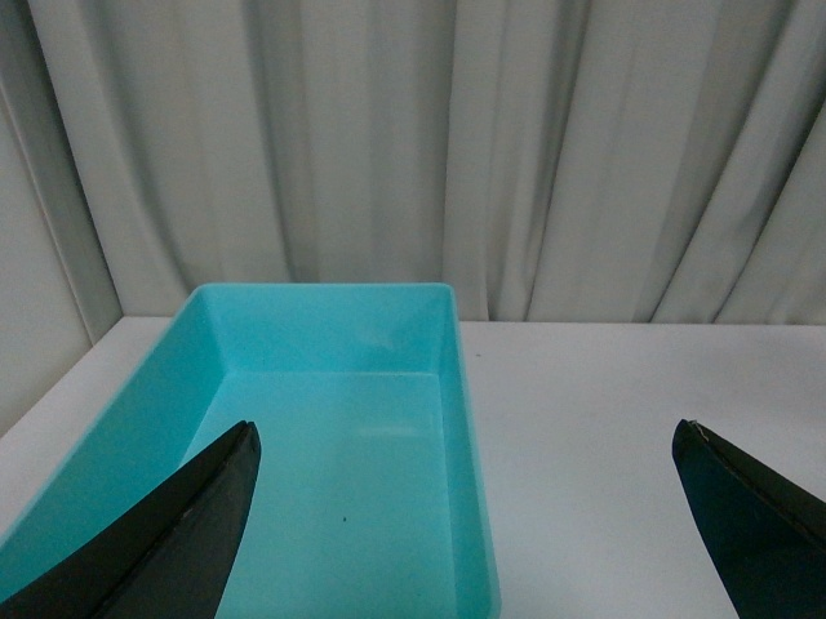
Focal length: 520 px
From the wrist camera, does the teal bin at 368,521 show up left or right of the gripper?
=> left
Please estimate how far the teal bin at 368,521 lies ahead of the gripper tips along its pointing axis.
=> 0.173m
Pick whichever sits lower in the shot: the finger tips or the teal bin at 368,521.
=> the teal bin at 368,521
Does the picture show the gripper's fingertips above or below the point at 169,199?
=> below
